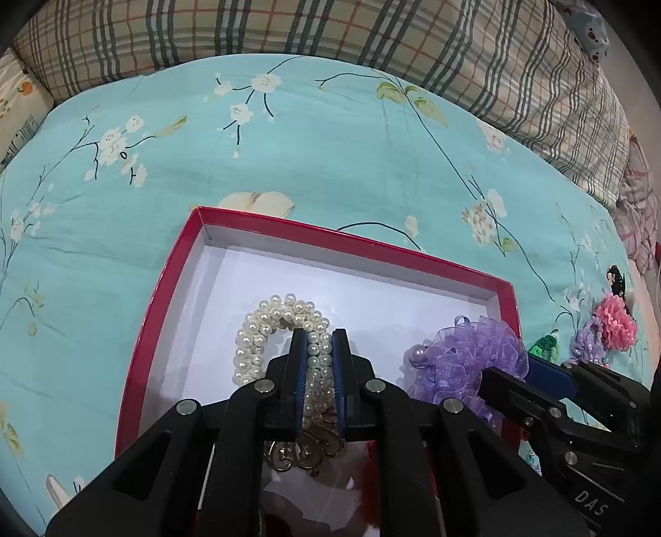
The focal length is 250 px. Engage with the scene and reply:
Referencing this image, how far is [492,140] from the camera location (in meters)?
0.226

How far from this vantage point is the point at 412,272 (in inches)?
5.74

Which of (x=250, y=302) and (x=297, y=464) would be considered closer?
(x=297, y=464)

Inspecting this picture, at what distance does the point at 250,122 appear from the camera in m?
0.160

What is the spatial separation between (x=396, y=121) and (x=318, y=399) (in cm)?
21.2

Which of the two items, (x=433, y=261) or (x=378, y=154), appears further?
(x=378, y=154)

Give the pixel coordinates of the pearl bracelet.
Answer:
(281,331)

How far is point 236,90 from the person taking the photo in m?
0.165

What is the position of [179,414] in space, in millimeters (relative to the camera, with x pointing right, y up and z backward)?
(-42, -43, -60)

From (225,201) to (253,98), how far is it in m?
0.097

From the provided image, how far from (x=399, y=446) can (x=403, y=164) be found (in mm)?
183

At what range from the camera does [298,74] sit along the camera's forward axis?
0.175 metres

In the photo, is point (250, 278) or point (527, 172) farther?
point (527, 172)

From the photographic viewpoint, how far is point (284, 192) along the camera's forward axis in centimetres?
15.3

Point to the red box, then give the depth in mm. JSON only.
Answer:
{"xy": [157, 331], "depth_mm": 100}

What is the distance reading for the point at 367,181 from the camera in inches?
6.56

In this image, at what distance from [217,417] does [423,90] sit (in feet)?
1.018

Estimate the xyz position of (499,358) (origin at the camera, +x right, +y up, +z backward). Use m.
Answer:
(0.097, -0.047, -0.106)

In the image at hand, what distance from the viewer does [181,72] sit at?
16.5cm
